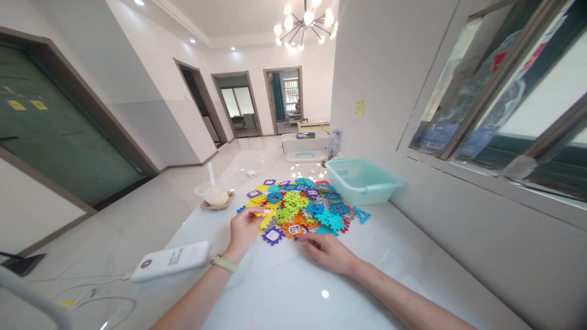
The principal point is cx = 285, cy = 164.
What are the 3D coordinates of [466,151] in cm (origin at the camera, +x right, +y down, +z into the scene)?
(39.9, -3.8, 31.3)

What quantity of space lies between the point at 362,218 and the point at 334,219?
9.6cm

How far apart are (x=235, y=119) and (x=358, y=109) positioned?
7.264 metres

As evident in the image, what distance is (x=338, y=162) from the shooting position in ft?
2.066

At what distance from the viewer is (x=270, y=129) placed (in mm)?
4307

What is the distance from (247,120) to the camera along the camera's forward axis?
698.3 cm

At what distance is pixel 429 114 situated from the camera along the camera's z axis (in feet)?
1.147

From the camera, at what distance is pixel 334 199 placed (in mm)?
499

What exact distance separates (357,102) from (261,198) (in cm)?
66.2

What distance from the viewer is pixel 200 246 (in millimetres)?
370

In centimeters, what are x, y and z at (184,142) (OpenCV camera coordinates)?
(-173.7, -50.4, 244.1)

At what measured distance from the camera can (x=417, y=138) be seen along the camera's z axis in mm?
395

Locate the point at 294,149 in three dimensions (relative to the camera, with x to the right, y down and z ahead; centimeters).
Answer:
(6.7, -14.4, 107.4)

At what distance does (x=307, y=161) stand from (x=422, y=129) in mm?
583

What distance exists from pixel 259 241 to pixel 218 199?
0.767ft

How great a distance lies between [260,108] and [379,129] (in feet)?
13.209

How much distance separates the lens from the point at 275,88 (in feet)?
20.292

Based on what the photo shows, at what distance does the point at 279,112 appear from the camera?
23.602 ft
